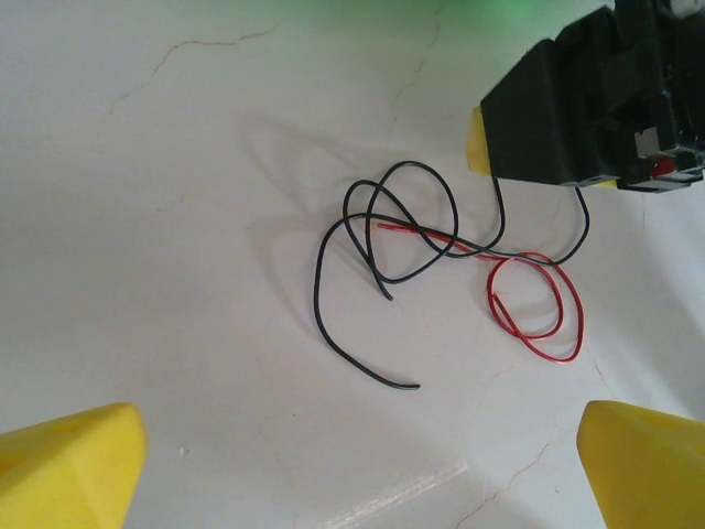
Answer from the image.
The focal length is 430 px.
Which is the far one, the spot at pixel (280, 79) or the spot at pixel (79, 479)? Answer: spot at pixel (280, 79)
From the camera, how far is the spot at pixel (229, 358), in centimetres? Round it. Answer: 25
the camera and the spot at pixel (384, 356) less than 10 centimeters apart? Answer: no
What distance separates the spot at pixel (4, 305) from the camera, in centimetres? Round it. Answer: 21
